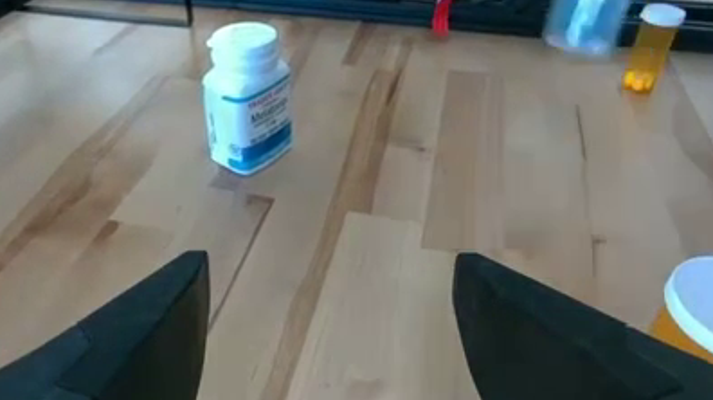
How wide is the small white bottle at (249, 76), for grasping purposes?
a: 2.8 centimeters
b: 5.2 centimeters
b
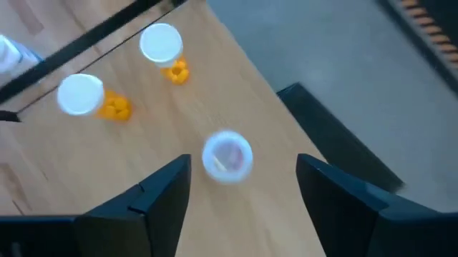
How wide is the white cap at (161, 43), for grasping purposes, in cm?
2.9 centimeters
